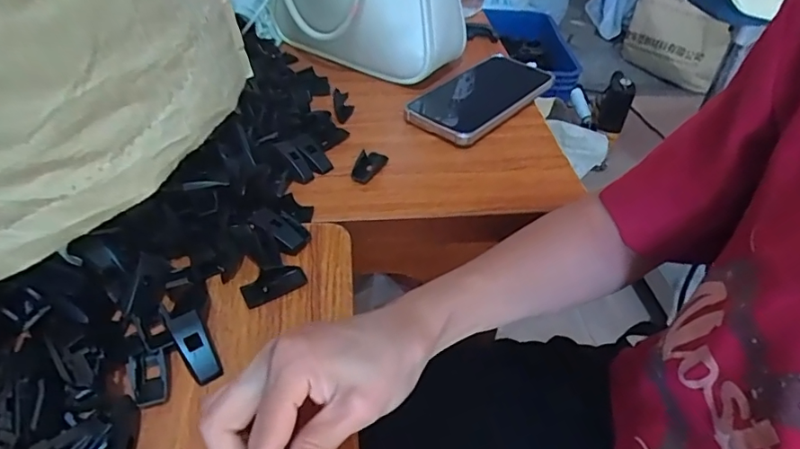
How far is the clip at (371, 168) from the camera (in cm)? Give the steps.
Edges: (375, 151), (361, 184)
Actual span ≈ 3.1 cm
Span in pixels = √((375 − 361)² + (184 − 151)²) = 36 px
Focal length ≈ 510 px
Depth = focal length × actual span / span in pixels = 510 × 3.1 / 36 = 43.9 cm
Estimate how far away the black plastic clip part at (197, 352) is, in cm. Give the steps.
Edges: (180, 315), (212, 381)
Actual span ≈ 4.3 cm
Span in pixels = √((212 − 180)² + (381 − 315)²) = 73 px
Depth = focal length × actual span / span in pixels = 510 × 4.3 / 73 = 30.0 cm
